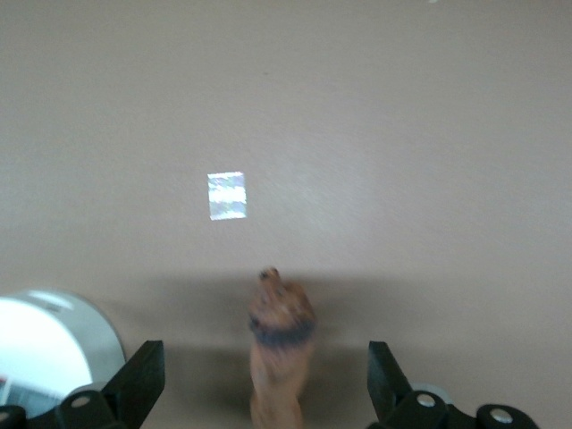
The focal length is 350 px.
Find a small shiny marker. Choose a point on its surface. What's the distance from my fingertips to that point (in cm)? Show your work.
Where the fingertips would meet: pixel (267, 349), depth ≈ 16.4 cm
Small shiny marker: pixel (227, 195), depth ≈ 23.0 cm
Forward = object depth − fingertip depth = 23.0 − 16.4 = 6.6 cm
Right of the fingertips ≈ -3.0 cm
Down from the fingertips ≈ -7.8 cm
Distance = √(forward² + right² + down²) = √(6.6² + (-3.0)² + (-7.8)²) = 10.6 cm
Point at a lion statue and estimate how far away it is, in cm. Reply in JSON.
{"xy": [281, 344], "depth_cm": 16.3}
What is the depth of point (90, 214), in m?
0.231
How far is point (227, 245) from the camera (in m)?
0.229
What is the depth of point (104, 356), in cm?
20.6
